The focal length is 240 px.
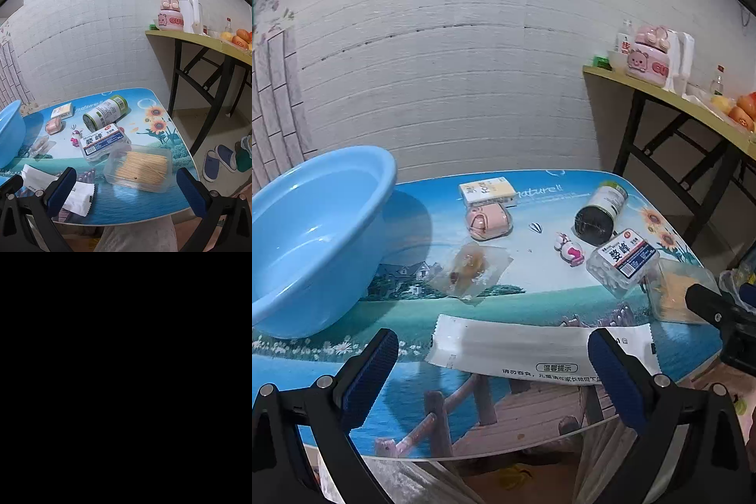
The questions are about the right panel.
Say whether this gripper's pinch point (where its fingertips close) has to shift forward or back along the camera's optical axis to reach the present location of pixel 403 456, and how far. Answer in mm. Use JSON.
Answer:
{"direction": "back", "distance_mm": 21}

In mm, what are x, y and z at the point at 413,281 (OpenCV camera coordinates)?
(-87, 27, 217)

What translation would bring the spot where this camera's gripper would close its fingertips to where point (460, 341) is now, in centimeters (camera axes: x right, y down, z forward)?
(-2.7, 2.9, 4.6)

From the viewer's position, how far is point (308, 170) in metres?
0.228

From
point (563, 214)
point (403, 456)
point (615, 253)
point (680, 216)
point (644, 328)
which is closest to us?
point (403, 456)

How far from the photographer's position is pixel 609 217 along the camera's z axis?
0.230 m

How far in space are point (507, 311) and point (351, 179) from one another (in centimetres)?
24.1

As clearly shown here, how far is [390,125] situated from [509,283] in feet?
2.247

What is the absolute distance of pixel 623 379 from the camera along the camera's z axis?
70 millimetres

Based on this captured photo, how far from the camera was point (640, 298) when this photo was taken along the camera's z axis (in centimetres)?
21.3

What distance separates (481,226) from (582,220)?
0.362ft

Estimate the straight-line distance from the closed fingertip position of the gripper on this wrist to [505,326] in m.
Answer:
0.061

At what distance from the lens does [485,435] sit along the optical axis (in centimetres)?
12.7

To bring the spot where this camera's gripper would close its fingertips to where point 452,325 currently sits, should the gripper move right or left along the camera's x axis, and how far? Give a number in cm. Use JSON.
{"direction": "left", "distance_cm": 3.6}

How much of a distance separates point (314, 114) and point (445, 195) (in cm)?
66.3

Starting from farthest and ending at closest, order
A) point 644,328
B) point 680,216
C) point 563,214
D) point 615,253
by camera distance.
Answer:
point 680,216 > point 563,214 > point 615,253 > point 644,328

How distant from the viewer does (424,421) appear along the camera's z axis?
0.424 ft

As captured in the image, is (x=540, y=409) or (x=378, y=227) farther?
(x=378, y=227)

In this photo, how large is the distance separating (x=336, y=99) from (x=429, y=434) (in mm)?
840

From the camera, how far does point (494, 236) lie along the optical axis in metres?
0.257

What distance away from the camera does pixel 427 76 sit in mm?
530

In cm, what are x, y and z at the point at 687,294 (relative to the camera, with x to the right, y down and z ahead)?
(13.2, 2.8, 13.2)

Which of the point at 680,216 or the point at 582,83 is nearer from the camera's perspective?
the point at 582,83

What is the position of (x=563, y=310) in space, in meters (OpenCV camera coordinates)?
(0.053, 0.051, 0.202)

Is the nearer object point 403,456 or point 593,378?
point 403,456

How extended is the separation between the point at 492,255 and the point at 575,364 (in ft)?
0.440

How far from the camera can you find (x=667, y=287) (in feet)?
0.714
